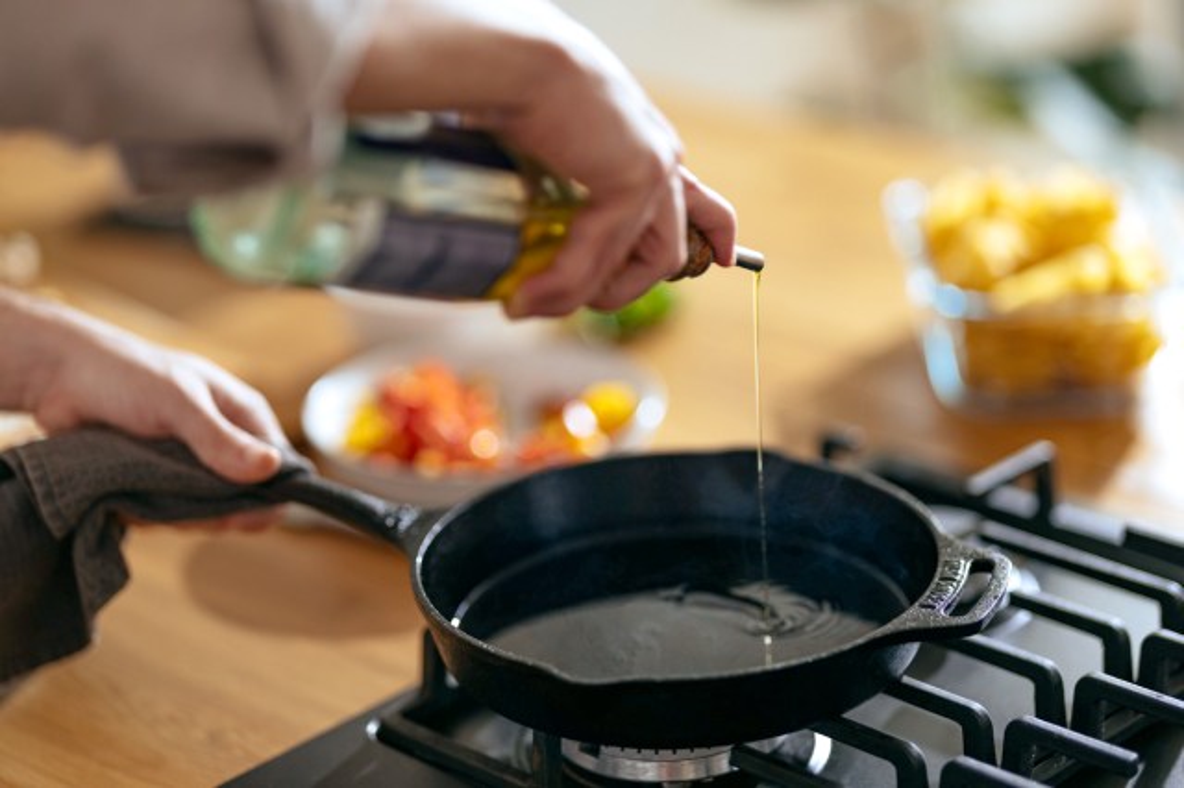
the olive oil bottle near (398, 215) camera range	1.44m
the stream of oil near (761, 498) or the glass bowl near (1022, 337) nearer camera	the stream of oil
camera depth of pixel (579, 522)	1.42m
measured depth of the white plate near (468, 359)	1.78m
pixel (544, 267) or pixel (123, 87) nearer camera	pixel (123, 87)
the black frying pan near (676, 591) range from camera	1.38m
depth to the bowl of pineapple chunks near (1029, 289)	1.66m
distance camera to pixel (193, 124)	1.15m
